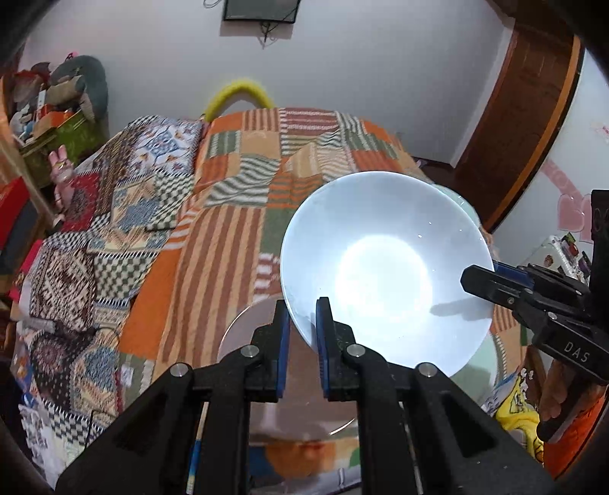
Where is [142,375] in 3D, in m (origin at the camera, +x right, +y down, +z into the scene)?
(-0.197, 0.156, 0.200)

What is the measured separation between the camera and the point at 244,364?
68mm

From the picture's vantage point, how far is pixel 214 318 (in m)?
0.26

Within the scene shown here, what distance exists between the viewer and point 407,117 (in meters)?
1.55

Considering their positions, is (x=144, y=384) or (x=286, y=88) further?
(x=286, y=88)

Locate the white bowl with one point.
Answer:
(384, 270)

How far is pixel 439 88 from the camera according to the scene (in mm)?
1347

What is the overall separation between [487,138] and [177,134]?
2360mm

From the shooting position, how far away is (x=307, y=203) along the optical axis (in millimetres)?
139

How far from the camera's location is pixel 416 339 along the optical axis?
139 mm

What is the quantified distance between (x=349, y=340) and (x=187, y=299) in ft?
0.85

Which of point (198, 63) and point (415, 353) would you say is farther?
point (198, 63)

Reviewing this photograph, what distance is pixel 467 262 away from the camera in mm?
142

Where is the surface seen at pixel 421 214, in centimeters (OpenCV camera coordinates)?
(8.8, -2.4, 16.2)

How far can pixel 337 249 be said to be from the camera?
16.2 centimetres

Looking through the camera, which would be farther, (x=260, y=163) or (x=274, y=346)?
(x=260, y=163)

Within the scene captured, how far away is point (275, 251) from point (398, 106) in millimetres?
1725

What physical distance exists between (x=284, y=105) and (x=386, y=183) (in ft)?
4.72
